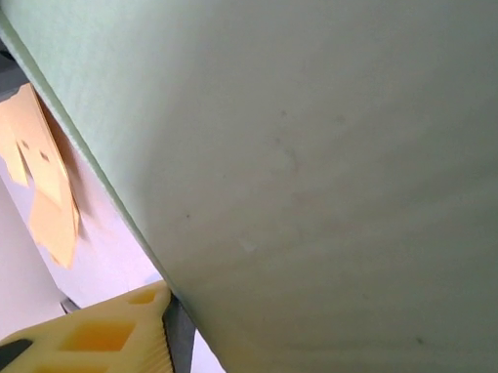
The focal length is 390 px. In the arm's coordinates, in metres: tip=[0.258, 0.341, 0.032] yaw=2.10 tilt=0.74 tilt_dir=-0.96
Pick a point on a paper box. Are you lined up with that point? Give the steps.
Paper box: pixel (354, 142)
Where the gripper would land if lowered straight down: (279, 298)
Error right in the picture ≈ 0.021 m
Error up in the picture ≈ 0.054 m
Picture right, in the arm's axes = (cos(yaw), sin(yaw)) = (cos(2.10), sin(2.10)) = (-0.505, 0.863)
Picture up, in the arm's axes = (-sin(yaw), cos(yaw)) = (-0.863, -0.505)
Move = error right × picture right + error up × picture up = 0.021 × (-0.505, 0.863) + 0.054 × (-0.863, -0.505) = (-0.057, -0.009) m
Goal = tip + move = (0.258, 0.341) + (-0.057, -0.009) = (0.201, 0.332) m
Distance to move = √((-0.057)² + (-0.009)²) = 0.058 m
Lined up (within 0.02 m)? 0.058 ≥ 0.02, so no
